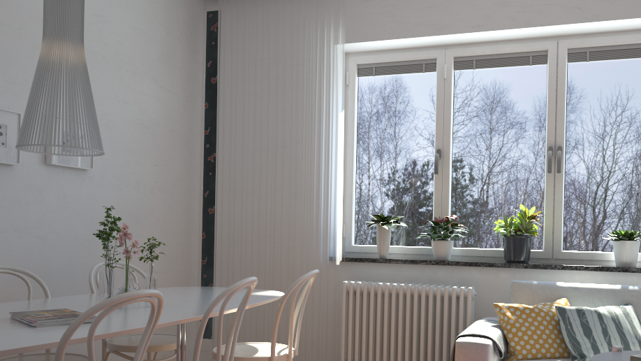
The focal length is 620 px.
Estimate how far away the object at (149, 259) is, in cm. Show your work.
Opposite edges: (159, 240), (146, 289)
Actual size ≈ 21.0 cm
Size in pixels = √((159 − 146)² + (289 − 240)²) = 51 px
Distance = focal length × actual size ÷ size in pixels = 620 × 21.0 ÷ 51 = 255.3 cm
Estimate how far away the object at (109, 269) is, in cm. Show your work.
Opposite edges: (108, 236), (112, 296)
Actual size ≈ 24.2 cm
Size in pixels = √((112 − 108)² + (296 − 236)²) = 60 px
Distance = focal length × actual size ÷ size in pixels = 620 × 24.2 ÷ 60 = 250.1 cm
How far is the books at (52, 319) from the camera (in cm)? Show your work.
Opposite edges: (18, 321), (94, 316)
Actual size ≈ 26.6 cm
Size in pixels = √((94 − 18)² + (321 − 316)²) = 76 px
Distance = focal length × actual size ÷ size in pixels = 620 × 26.6 ÷ 76 = 217.0 cm
